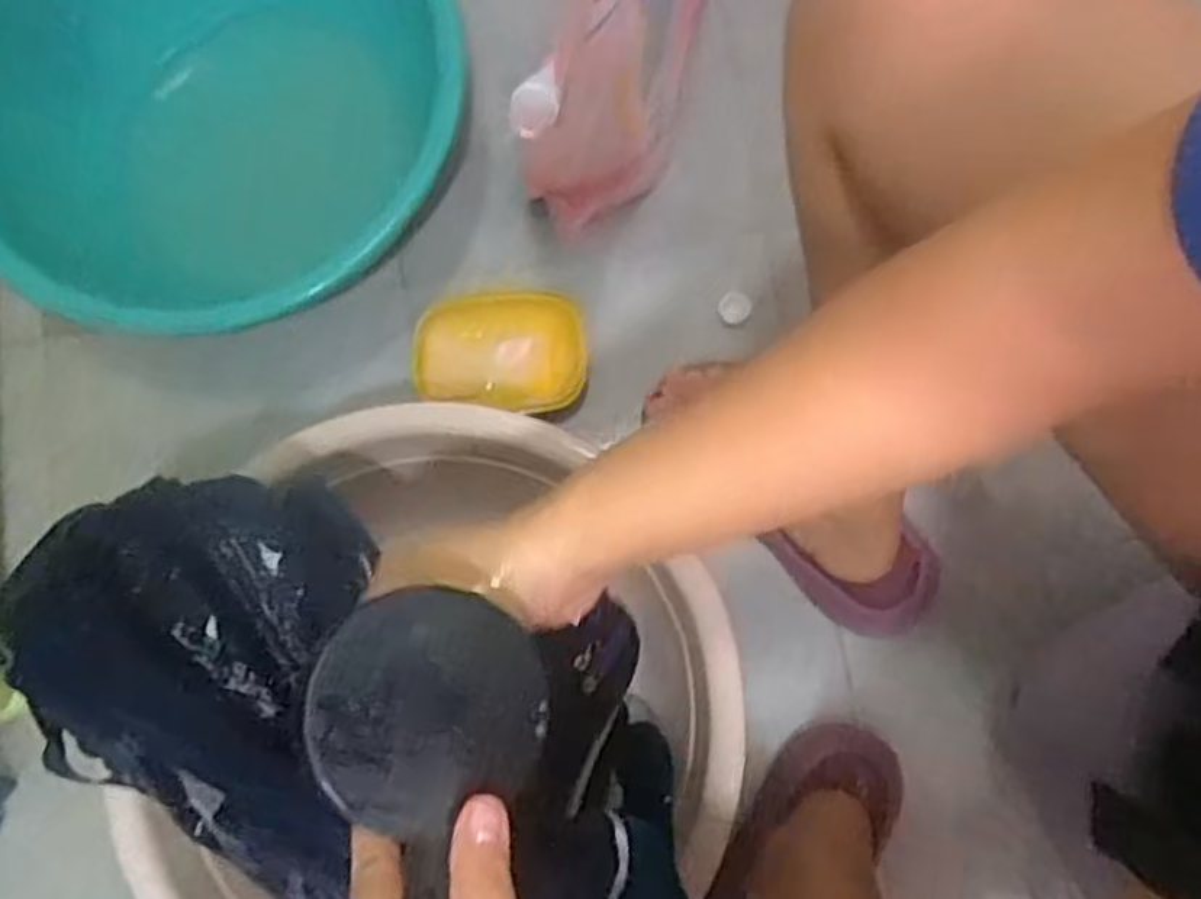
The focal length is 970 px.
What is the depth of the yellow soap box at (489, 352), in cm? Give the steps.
Edges: (412, 352), (589, 352)
True size ≈ 13.9 cm
Size in the image = 589 - 412 = 177 px
Distance = focal length × true size / size in the image = 970 × 13.9 / 177 = 76.2 cm
